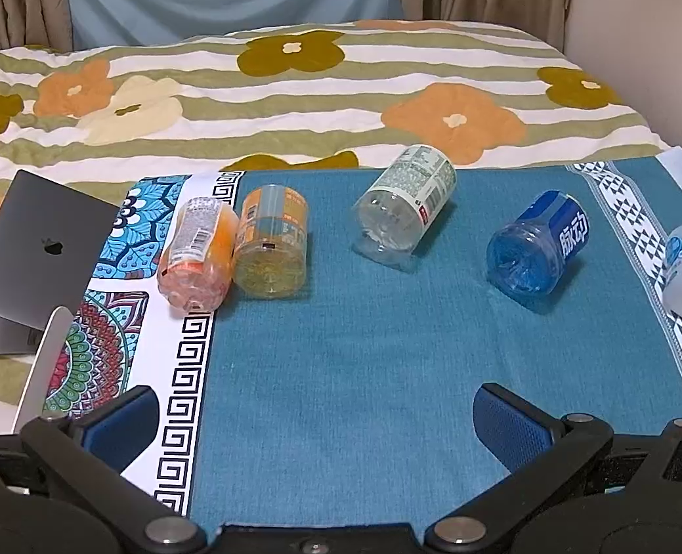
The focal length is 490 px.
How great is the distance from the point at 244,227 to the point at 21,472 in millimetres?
320

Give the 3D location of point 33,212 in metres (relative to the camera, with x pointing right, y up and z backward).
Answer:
(-0.479, 0.102, -0.651)

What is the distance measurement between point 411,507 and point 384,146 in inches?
27.36

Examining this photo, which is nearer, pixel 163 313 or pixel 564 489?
pixel 564 489

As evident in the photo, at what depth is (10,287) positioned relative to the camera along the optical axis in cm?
55.9

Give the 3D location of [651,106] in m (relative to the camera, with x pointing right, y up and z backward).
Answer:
(0.822, 0.444, -1.042)

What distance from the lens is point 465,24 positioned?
4.231 ft

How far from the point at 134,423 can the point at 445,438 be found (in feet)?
0.82

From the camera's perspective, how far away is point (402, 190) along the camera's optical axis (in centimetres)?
40.0

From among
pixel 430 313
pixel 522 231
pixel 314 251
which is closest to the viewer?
pixel 522 231

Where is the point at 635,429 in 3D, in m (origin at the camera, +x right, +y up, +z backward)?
(0.225, -0.115, -0.310)

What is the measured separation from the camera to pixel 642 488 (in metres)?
0.06

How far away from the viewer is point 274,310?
15.64 inches

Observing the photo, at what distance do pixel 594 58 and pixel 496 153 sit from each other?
0.76m

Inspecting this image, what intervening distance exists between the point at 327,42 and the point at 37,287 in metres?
0.91

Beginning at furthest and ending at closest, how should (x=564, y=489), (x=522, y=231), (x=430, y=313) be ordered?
(x=430, y=313)
(x=522, y=231)
(x=564, y=489)

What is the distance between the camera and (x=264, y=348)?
37.3cm

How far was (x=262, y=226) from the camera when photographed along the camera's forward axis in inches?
14.94

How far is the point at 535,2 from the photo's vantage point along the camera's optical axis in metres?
1.37

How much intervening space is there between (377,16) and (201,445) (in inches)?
63.35

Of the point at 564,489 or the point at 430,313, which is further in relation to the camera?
the point at 430,313

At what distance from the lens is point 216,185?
20.02 inches
